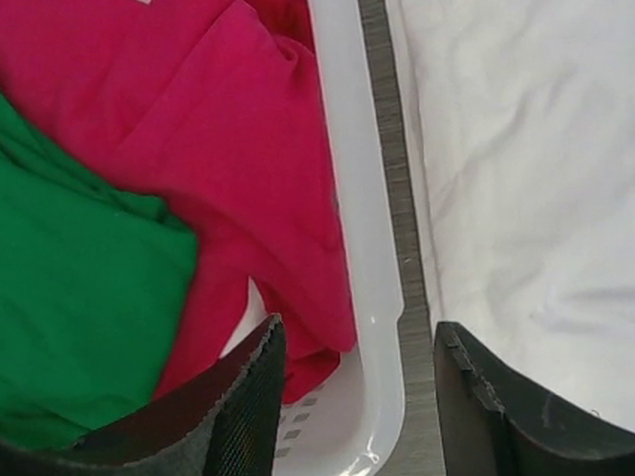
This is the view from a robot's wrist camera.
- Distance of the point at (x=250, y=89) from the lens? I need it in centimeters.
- 22.5 cm
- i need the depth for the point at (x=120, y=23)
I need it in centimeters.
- 25.6 cm
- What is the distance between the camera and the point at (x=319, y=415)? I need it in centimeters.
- 23.9 cm
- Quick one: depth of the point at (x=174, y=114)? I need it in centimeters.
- 23.1 cm
